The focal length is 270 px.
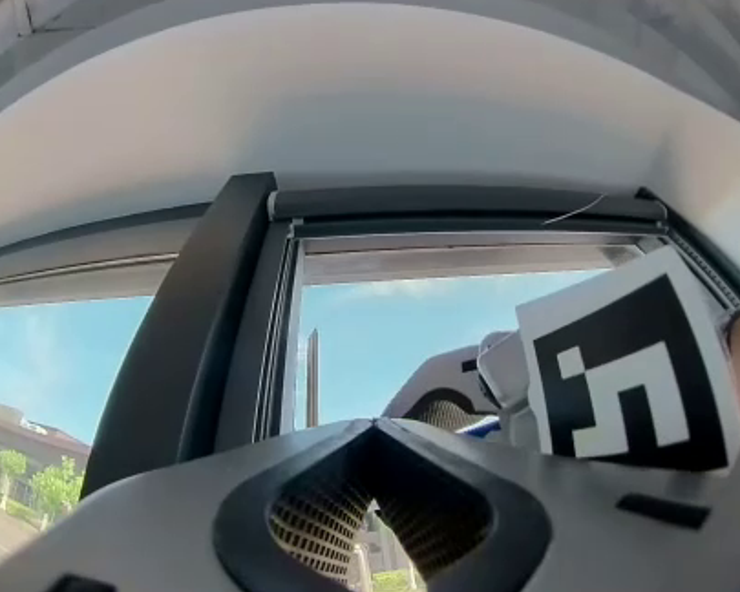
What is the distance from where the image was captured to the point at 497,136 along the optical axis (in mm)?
406

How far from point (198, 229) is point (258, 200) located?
90 mm

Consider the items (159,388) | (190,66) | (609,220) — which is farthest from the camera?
(609,220)

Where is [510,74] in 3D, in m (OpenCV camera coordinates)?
(0.219, -0.344, 0.329)

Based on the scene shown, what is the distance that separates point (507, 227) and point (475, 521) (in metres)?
0.409

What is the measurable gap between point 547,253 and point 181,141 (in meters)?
0.722

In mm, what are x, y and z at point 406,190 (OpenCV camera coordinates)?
(53, -153, 384)

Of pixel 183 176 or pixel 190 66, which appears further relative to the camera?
pixel 183 176

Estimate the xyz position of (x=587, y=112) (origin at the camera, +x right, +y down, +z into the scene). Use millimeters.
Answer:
(400, -334, 368)

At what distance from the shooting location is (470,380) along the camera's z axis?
14.4 centimetres

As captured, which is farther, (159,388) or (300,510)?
(159,388)

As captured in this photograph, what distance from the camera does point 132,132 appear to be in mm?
323

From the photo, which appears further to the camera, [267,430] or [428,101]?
[428,101]

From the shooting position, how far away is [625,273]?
0.212 feet

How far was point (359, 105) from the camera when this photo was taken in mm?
358

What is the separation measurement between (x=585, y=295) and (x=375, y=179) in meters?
0.430

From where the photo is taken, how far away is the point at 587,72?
315 mm

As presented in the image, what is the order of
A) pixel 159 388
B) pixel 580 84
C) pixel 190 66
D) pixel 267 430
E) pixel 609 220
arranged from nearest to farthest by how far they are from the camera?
pixel 159 388 < pixel 267 430 < pixel 190 66 < pixel 580 84 < pixel 609 220

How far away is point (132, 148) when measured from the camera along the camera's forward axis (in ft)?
1.121

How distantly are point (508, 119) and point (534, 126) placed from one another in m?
0.055

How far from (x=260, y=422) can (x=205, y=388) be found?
4.9 centimetres

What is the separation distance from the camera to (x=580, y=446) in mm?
66

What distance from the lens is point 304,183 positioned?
443 mm
